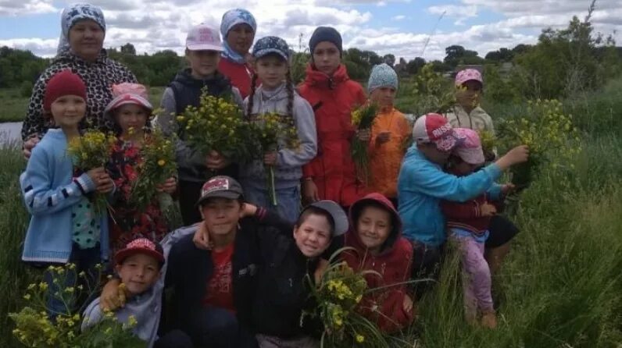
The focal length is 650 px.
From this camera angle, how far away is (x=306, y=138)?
483 cm

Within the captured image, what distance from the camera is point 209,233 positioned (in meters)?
4.12

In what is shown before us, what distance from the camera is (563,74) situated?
1847cm

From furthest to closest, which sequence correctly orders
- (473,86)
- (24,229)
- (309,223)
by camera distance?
(473,86)
(24,229)
(309,223)

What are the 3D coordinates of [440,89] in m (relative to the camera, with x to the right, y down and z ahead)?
(1.07, -0.70, 5.36)

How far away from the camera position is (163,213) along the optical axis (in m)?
4.59

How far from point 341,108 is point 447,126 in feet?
3.20

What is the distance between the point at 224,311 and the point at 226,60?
2.33 metres

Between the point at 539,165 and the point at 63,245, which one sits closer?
the point at 63,245

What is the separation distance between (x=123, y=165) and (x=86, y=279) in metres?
0.80

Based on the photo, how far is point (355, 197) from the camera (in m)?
5.17

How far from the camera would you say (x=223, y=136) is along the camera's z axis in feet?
14.1

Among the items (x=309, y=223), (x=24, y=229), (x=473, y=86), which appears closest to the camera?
(x=309, y=223)

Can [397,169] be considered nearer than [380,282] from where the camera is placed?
No

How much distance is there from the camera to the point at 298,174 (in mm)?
4934

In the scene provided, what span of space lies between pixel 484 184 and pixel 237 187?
168 centimetres

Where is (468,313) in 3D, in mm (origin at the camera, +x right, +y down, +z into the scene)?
(1048, 929, 4301)

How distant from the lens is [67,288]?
137 inches

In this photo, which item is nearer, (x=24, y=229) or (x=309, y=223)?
(x=309, y=223)

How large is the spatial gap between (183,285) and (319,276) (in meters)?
0.89

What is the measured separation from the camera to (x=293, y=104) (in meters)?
4.85

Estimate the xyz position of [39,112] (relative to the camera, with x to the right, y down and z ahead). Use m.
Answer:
(-1.92, -0.43, 4.56)

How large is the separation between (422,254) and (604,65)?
16.6 meters
